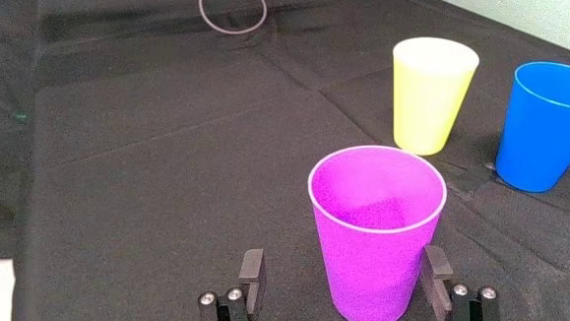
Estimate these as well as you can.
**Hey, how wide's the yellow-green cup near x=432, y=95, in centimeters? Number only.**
5.4

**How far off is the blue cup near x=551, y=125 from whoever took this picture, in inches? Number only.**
9.9

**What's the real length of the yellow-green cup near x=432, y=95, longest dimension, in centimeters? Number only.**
9.6

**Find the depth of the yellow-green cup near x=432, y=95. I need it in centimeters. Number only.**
28.3

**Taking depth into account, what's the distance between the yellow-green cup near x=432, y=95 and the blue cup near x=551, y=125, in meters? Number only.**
0.079

